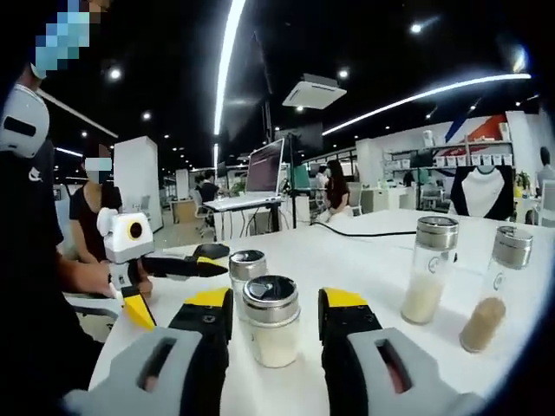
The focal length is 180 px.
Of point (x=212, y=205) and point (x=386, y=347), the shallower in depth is point (x=386, y=347).
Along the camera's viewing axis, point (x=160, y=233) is 413 cm out.
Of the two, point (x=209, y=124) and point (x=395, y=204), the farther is point (x=209, y=124).
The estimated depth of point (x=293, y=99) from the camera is 292 cm.
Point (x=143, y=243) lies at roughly 22 cm from the camera.
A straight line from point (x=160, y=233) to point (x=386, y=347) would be 513 cm long.
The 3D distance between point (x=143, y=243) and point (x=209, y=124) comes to 493 cm.
